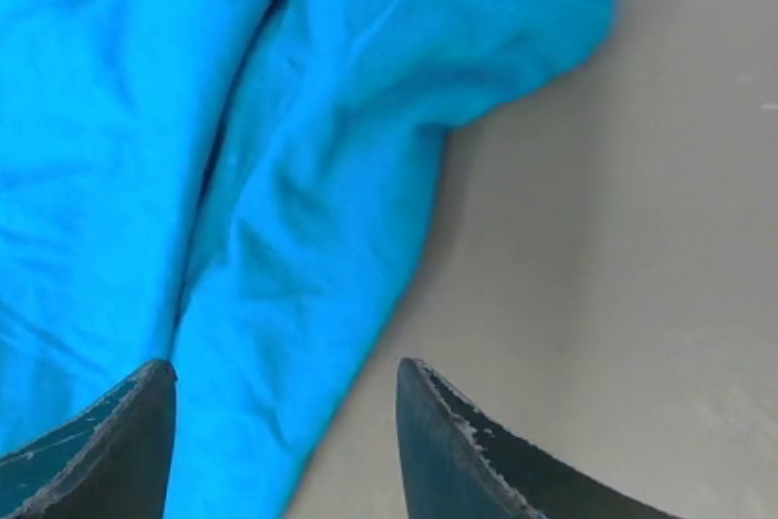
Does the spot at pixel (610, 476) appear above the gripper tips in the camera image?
No

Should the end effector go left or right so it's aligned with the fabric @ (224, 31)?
Left

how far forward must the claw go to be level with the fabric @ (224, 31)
8.8 centimeters

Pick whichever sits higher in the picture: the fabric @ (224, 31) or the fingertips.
The fabric @ (224, 31)

